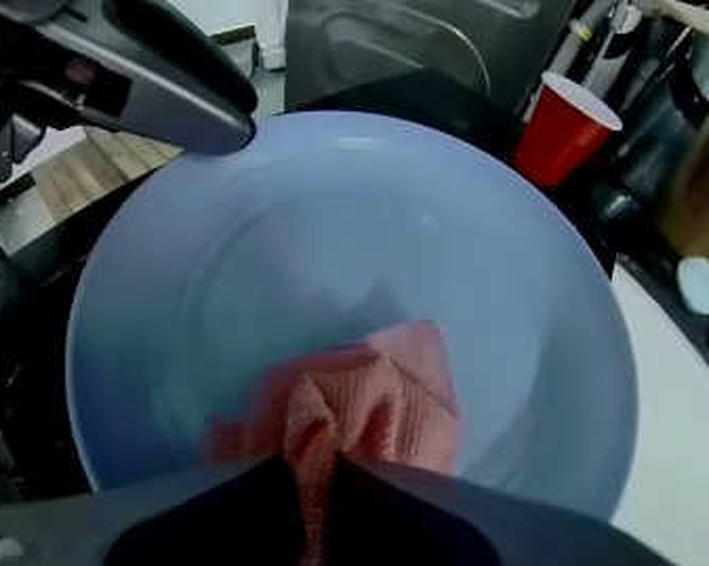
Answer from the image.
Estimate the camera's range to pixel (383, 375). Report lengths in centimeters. About 11.9cm.
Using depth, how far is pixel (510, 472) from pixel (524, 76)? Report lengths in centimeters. About 50.1cm.
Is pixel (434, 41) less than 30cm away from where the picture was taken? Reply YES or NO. NO.
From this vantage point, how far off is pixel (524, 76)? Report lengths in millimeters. About 397mm.
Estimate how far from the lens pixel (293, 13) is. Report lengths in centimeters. About 54.1cm.
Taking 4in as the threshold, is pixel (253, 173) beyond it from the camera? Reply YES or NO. YES.
